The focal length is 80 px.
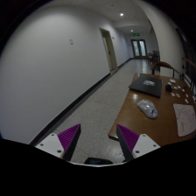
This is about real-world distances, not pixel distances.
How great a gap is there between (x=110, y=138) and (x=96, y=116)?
1161 mm

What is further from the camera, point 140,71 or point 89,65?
point 140,71

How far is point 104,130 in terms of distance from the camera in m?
1.123

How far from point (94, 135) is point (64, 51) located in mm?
1686

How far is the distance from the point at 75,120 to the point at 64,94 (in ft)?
2.014

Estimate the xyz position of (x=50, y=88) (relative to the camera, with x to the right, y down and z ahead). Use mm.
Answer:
(-918, -171, 1256)

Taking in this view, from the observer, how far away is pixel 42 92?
3.693 ft

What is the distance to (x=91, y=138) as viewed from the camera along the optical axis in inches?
40.74

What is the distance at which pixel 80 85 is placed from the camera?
75.47 inches

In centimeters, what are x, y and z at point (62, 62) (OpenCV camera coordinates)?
(-73.7, -72.8, 134.2)

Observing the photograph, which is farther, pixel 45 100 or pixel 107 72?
pixel 107 72

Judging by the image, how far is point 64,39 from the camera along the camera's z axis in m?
1.162

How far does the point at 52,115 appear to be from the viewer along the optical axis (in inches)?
54.54

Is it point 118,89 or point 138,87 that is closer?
point 138,87

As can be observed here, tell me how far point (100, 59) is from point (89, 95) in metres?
1.331

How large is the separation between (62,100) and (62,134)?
1619mm

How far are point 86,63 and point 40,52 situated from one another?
4.252 ft

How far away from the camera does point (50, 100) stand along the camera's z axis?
1299mm

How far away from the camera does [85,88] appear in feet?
6.840

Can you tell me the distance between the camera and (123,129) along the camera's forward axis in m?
0.123

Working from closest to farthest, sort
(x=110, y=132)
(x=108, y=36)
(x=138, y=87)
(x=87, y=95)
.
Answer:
(x=110, y=132) → (x=138, y=87) → (x=87, y=95) → (x=108, y=36)

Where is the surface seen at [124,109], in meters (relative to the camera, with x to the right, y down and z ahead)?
(0.127, 0.058, 0.349)

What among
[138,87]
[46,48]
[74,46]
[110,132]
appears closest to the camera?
[110,132]
